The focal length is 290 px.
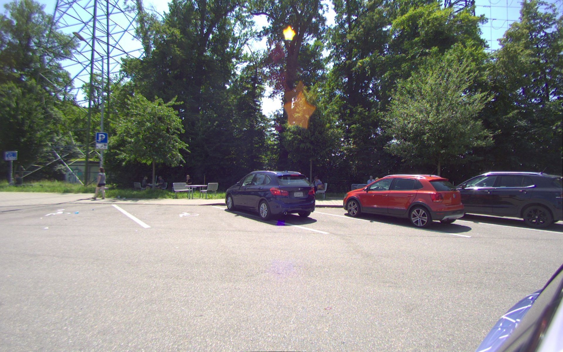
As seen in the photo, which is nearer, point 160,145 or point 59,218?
point 59,218

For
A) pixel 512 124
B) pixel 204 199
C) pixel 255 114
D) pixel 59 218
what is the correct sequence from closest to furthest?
pixel 59 218 → pixel 204 199 → pixel 512 124 → pixel 255 114

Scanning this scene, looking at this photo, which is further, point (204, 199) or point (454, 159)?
point (454, 159)

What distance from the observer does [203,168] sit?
2786 centimetres

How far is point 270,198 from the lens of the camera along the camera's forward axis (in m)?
9.00

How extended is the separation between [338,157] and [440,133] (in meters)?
9.67

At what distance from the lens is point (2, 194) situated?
18.1 metres

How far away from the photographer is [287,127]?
17.9m

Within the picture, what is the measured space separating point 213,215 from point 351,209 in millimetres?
4912

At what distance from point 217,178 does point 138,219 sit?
782 inches

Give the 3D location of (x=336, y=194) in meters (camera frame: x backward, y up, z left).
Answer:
(-21.33, -1.52, -4.28)

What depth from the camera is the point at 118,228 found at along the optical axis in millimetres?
7653

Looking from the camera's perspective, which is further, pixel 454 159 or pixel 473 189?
pixel 454 159

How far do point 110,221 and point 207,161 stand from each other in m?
18.6

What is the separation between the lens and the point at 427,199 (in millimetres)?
8151

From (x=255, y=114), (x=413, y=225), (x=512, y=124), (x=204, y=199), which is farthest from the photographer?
(x=255, y=114)

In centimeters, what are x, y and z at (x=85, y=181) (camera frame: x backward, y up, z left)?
(-3192, -97, 2106)

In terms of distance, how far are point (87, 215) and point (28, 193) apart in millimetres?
13373

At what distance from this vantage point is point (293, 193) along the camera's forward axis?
912 centimetres

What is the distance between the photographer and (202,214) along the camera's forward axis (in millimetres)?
10457

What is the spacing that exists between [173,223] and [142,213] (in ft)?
9.11

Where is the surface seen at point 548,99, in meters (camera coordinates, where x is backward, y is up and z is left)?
(-22.17, 5.40, -20.64)

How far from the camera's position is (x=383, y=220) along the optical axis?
936 centimetres
